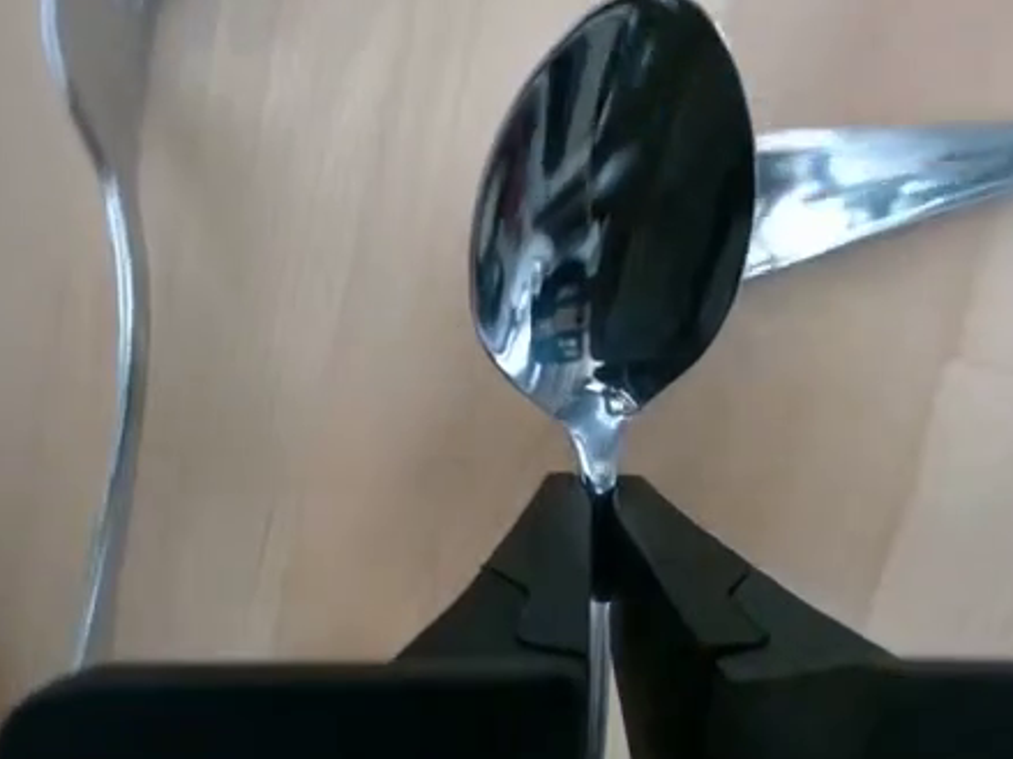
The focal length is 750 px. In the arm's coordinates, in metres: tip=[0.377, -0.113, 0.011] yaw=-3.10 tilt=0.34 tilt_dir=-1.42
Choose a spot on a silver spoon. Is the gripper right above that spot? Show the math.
Silver spoon: pixel (610, 194)
Going straight down, the gripper lands at: (575, 499)
Gap right in the image ≈ 0.003 m
Gap up in the image ≈ 0.043 m
Image right, in the arm's axes = (cos(yaw), sin(yaw)) = (cos(-3.10), sin(-3.10)) = (-0.999, -0.042)
Image up, in the arm's axes = (-sin(yaw), cos(yaw)) = (0.042, -0.999)
Move = gap right × image right + gap up × image up = 0.003 × (-0.999, -0.042) + 0.043 × (0.042, -0.999) = (-0.001, -0.043) m
New position = tip + move = (0.377, -0.113) + (-0.001, -0.043) = (0.376, -0.156) m
Length of the move = √((-0.001)² + (-0.043)²) = 0.043 m
Lined up (within 0.02 m)? 0.043 ≥ 0.02, so no
